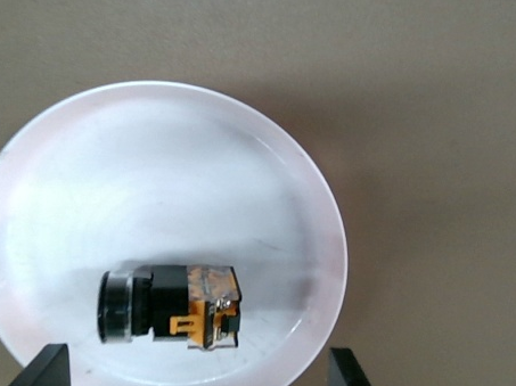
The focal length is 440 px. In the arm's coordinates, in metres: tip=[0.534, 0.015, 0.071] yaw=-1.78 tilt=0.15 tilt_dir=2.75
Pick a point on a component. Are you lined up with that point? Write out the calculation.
Component: pixel (189, 303)
Where the gripper would land: (209, 303)
Offset right in the picture ~ -0.009 m
Offset up in the picture ~ 0.000 m
Picture right, in the arm's axes = (cos(yaw), sin(yaw)) = (cos(-1.78), sin(-1.78)) = (-0.208, -0.978)
Picture up, in the arm's axes = (-sin(yaw), cos(yaw)) = (0.978, -0.208)
Move = offset right * picture right + offset up * picture up = -0.009 * (-0.208, -0.978) + 0.000 * (0.978, -0.208) = (0.002, 0.009) m
New position = tip + move = (0.534, 0.015) + (0.002, 0.009) = (0.536, 0.024) m
Distance to move = sqrt(0.002**2 + 0.009**2) = 0.009 m
Lined up (within 0.02 m)? 0.009 < 0.02, so yes
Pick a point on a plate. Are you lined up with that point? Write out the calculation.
Plate: pixel (131, 175)
Where the gripper would land: (209, 303)
Offset right in the picture ~ -0.040 m
Offset up in the picture ~ 0.054 m
Picture right, in the arm's axes = (cos(yaw), sin(yaw)) = (cos(-1.78), sin(-1.78)) = (-0.208, -0.978)
Picture up, in the arm's axes = (-sin(yaw), cos(yaw)) = (0.978, -0.208)
Move = offset right * picture right + offset up * picture up = -0.040 * (-0.208, -0.978) + 0.054 * (0.978, -0.208) = (0.061, 0.028) m
New position = tip + move = (0.534, 0.015) + (0.061, 0.028) = (0.595, 0.043) m
Distance to move = sqrt(0.061**2 + 0.028**2) = 0.067 m
Lined up (within 0.02 m)? 0.067 >= 0.02, so no
